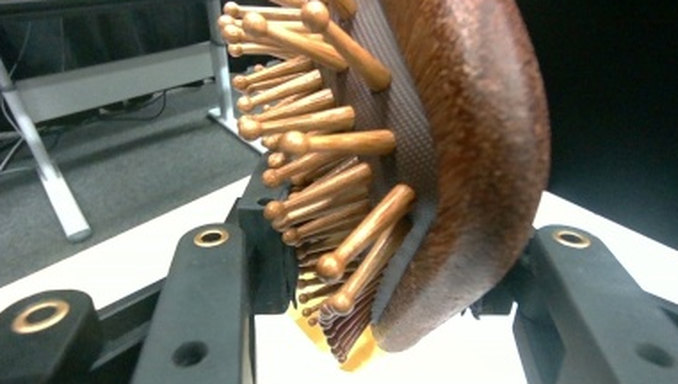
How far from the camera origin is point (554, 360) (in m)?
0.07

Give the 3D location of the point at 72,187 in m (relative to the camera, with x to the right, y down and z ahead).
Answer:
(-1.016, -0.017, 1.467)

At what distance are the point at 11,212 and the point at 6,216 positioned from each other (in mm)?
18

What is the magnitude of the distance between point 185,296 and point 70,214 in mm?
1538

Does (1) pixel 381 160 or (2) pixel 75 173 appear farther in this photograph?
(2) pixel 75 173

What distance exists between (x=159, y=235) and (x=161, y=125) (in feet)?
5.40

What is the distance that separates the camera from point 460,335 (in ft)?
1.06

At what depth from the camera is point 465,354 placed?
31.1 centimetres

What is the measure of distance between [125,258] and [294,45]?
0.38 meters

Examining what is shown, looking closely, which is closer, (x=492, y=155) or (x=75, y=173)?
(x=492, y=155)

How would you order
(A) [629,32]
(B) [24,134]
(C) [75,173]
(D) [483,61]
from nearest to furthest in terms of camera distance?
1. (D) [483,61]
2. (A) [629,32]
3. (B) [24,134]
4. (C) [75,173]

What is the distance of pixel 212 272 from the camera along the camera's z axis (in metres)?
0.07

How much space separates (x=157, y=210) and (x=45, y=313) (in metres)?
1.48

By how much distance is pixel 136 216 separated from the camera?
1.37 metres

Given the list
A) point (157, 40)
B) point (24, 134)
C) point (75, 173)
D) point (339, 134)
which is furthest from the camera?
point (157, 40)

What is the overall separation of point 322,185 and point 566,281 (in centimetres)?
4.8

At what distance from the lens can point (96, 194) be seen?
1.45m

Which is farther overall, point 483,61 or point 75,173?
point 75,173

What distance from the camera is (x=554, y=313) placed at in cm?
6.7

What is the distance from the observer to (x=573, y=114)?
549 mm

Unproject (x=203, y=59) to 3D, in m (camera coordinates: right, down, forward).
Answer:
(-0.582, -0.571, 1.661)

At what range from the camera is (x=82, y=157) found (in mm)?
1628

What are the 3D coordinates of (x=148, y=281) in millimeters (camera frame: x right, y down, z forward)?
(-177, 84, 359)
